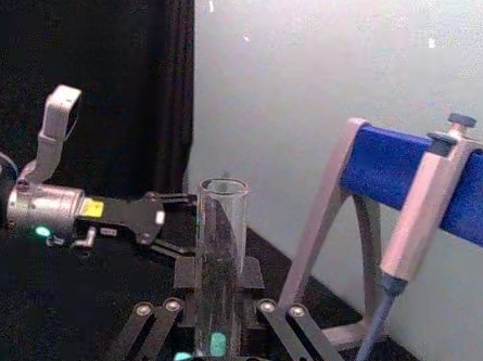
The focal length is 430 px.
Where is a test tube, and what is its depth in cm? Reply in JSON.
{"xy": [223, 198], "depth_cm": 13.7}
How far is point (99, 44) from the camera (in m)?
1.029
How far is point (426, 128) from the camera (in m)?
0.495
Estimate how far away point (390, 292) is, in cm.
34.0
